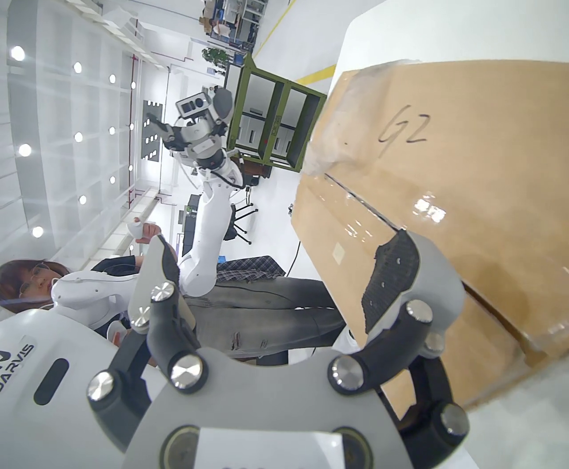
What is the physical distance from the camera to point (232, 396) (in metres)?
0.05

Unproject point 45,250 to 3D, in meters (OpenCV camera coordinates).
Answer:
(-4.700, 0.440, 4.046)

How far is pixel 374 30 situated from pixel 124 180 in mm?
7242

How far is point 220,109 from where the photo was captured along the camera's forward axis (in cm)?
36.5

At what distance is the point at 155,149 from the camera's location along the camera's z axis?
19.042ft

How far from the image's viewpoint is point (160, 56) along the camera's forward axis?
549.1cm

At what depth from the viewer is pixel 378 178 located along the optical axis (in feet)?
0.62

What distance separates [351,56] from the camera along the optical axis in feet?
1.68

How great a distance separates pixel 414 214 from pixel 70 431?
49.3cm

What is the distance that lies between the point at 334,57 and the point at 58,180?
5.56m

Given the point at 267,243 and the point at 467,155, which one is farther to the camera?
the point at 267,243

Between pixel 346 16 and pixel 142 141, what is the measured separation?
611.6 centimetres

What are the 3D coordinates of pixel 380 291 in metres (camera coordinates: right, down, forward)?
(0.041, 0.025, 0.083)

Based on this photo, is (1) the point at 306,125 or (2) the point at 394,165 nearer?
(2) the point at 394,165

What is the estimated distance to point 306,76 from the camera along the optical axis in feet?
7.33

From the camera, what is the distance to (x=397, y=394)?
0.495 ft

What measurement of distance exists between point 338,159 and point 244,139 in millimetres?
1935

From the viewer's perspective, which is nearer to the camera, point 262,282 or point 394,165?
point 394,165

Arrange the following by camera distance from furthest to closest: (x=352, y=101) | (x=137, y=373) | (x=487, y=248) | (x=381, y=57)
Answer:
(x=381, y=57)
(x=352, y=101)
(x=487, y=248)
(x=137, y=373)

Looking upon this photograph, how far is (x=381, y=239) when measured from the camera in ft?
0.60

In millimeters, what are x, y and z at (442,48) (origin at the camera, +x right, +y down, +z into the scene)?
(254, -276, 290)

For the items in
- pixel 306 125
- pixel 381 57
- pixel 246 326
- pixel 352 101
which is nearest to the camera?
pixel 352 101

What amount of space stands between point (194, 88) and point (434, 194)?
7273mm
